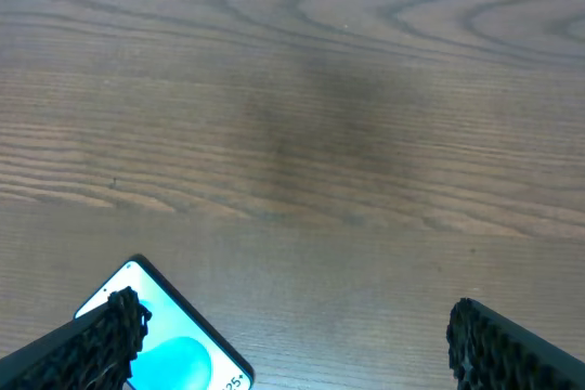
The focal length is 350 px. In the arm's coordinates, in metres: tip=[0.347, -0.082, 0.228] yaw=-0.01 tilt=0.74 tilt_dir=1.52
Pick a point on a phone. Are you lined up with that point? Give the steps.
Phone: pixel (189, 361)
Spot straight below the gripper: (284, 303)
Offset right in the picture ≈ -0.081 m
Offset up in the picture ≈ -0.048 m
Picture right, in the arm's axes = (cos(yaw), sin(yaw)) = (cos(-0.01), sin(-0.01)) = (1.000, -0.010)
Picture up, in the arm's axes = (-sin(yaw), cos(yaw)) = (0.010, 1.000)
Move = offset right × picture right + offset up × picture up = -0.081 × (1.000, -0.010) + (-0.048) × (0.010, 1.000) = (-0.081, -0.047) m
Target = tip + move = (0.347, -0.082) + (-0.081, -0.047) = (0.266, -0.129) m
Distance to move = √((-0.081)² + (-0.047)²) = 0.094 m
Lined up (within 0.02 m)? 0.094 ≥ 0.02, so no
